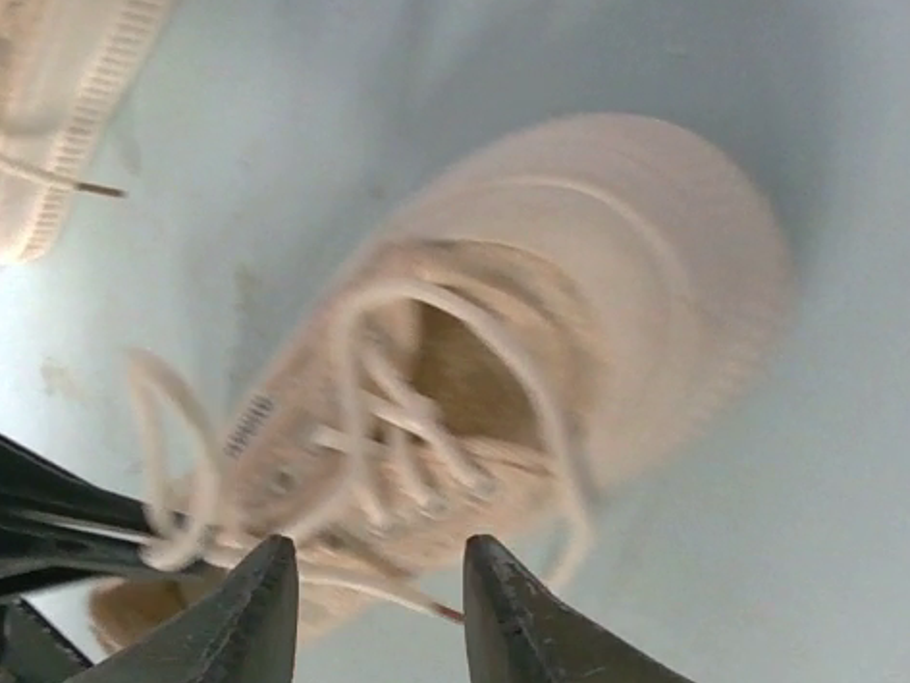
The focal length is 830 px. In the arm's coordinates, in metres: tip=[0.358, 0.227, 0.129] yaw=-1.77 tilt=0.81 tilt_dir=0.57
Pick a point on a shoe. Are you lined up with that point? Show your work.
Shoe: pixel (540, 327)
Going straight down, the gripper lands at: (548, 445)
Gap right in the image ≈ -0.006 m
Gap up in the image ≈ 0.027 m
Image right, in the arm's axes = (cos(yaw), sin(yaw)) = (cos(-1.77), sin(-1.77)) = (-0.198, -0.980)
Image up, in the arm's axes = (-sin(yaw), cos(yaw)) = (0.980, -0.198)
Move = gap right × image right + gap up × image up = -0.006 × (-0.198, -0.980) + 0.027 × (0.980, -0.198) = (0.028, 0.001) m
Target = tip + move = (0.358, 0.227) + (0.028, 0.001) = (0.386, 0.228) m
Distance to move = √(0.028² + 0.001²) = 0.028 m
Lined up (within 0.02 m)? 0.028 ≥ 0.02, so no
